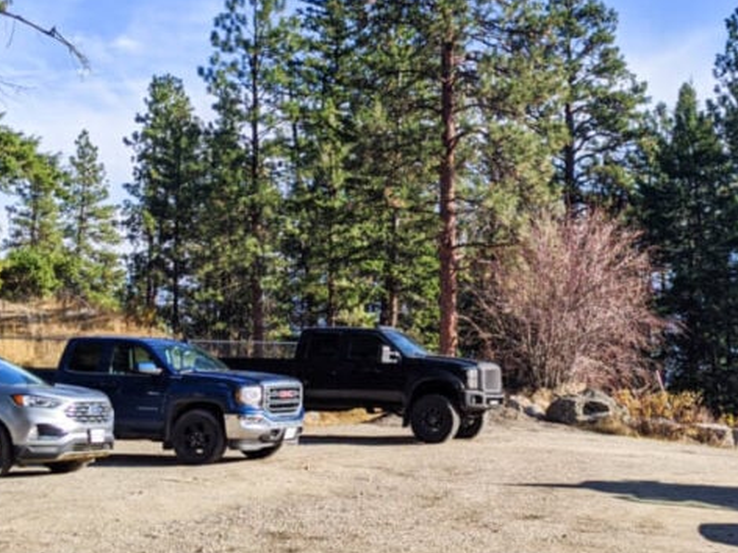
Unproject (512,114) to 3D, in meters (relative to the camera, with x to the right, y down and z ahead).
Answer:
(4.22, -4.78, 30.82)

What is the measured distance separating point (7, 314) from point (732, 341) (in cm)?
3245

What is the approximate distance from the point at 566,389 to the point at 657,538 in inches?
704

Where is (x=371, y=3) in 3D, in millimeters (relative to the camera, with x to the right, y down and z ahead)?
(73, -8384, 32054)

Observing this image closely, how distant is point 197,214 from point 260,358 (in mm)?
32442

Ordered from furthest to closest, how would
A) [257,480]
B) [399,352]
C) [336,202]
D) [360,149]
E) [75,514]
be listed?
[336,202] → [360,149] → [399,352] → [257,480] → [75,514]

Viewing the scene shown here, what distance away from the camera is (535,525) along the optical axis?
423 inches

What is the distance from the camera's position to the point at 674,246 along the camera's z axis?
50.1 metres

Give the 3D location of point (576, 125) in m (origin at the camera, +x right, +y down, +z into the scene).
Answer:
(10.18, -7.41, 51.17)

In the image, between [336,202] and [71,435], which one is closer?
[71,435]

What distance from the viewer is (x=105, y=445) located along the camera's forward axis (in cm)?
1494

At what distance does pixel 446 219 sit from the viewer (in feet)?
105

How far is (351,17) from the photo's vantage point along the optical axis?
32.8m

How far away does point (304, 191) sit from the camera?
4620 centimetres

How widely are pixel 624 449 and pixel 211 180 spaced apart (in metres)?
31.9

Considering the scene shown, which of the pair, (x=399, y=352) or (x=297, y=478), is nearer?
(x=297, y=478)

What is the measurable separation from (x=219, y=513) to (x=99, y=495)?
6.30 feet

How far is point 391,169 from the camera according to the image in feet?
107

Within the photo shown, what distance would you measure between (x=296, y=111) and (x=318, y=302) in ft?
29.8

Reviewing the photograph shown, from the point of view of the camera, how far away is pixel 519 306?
34962 millimetres

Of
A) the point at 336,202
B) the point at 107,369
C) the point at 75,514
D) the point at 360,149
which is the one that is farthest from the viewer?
the point at 336,202

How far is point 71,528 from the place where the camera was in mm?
10379
